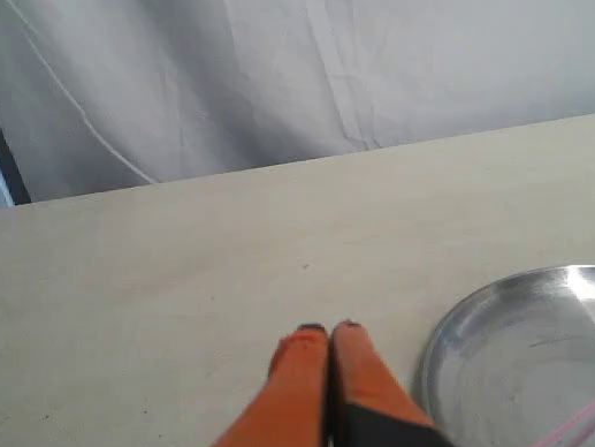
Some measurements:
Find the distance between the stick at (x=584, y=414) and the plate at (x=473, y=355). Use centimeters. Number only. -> 6.9
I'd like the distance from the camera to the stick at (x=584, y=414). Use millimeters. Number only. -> 319
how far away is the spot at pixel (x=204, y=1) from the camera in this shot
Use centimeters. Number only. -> 62.0
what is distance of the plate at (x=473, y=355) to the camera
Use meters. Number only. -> 0.360
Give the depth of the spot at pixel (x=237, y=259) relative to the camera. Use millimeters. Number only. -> 494
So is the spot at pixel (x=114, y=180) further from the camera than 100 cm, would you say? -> No.
